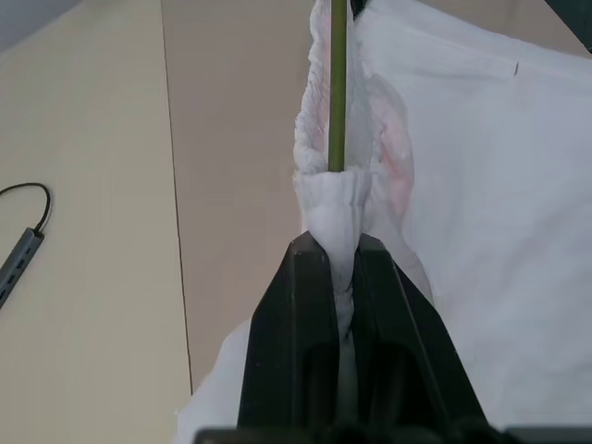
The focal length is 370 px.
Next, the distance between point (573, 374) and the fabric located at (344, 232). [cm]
20.9 cm
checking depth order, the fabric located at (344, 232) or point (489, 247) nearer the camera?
The fabric located at (344, 232)
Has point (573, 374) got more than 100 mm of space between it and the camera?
Yes
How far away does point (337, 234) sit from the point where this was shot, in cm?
7.7 cm
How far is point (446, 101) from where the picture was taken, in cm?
29.4 cm
